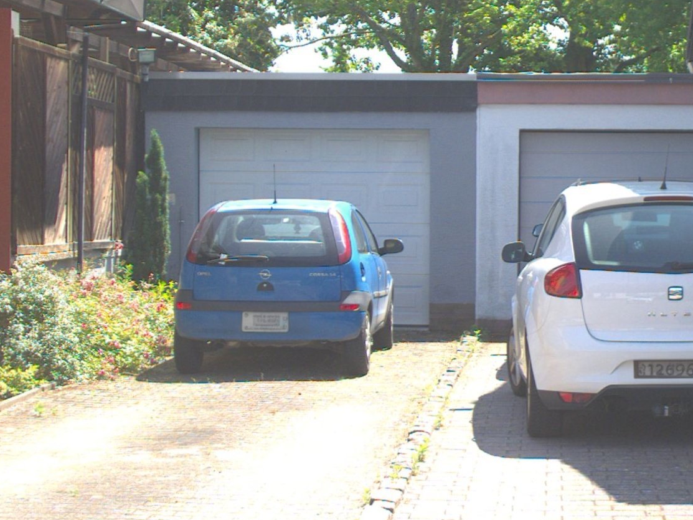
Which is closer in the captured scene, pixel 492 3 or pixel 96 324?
pixel 96 324

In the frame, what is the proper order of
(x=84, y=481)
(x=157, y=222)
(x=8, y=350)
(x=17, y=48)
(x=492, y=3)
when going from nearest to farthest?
(x=84, y=481)
(x=8, y=350)
(x=17, y=48)
(x=157, y=222)
(x=492, y=3)

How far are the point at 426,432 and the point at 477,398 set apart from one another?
2.00 meters

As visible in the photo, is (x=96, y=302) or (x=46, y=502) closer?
(x=46, y=502)

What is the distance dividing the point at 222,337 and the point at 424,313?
18.1 ft

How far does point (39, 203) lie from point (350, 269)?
8.64 feet

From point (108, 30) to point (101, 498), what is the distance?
368 inches

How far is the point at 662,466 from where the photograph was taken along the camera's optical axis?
476 inches

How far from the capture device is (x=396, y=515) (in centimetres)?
1019

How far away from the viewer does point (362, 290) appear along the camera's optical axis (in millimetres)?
17425

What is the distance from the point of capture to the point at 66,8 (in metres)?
18.9

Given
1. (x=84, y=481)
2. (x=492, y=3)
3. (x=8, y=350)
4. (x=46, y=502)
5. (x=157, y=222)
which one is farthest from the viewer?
(x=492, y=3)

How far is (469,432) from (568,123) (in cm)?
885

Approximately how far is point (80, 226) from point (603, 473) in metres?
8.35

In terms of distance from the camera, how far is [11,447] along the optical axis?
13.2 m

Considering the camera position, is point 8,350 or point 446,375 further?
point 446,375

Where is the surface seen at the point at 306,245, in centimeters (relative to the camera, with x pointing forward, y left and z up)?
(1758, 33, 11)

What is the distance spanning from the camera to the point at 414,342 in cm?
2131

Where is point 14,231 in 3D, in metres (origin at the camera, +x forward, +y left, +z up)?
(17.53, 2.71, 0.23)

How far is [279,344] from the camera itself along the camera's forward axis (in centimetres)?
1753

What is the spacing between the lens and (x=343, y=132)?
22.7 m

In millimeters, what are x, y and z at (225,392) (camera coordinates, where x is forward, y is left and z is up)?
(16467, 935, -1009)

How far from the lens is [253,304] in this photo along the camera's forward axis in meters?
17.4
